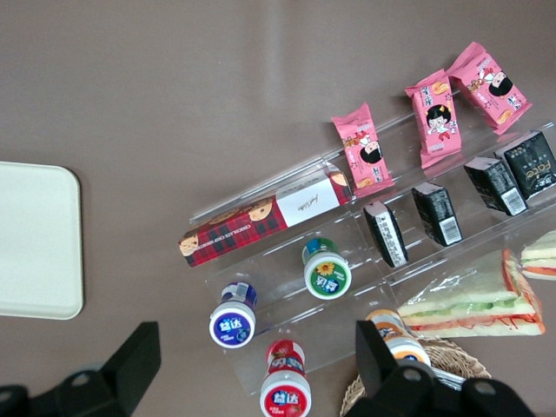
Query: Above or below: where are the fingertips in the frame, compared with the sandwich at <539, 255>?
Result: below
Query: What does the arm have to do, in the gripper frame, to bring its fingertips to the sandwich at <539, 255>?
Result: 30.5 cm to the right, 3.0 cm down, 22.6 cm forward
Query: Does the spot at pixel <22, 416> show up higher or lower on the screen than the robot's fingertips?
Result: lower
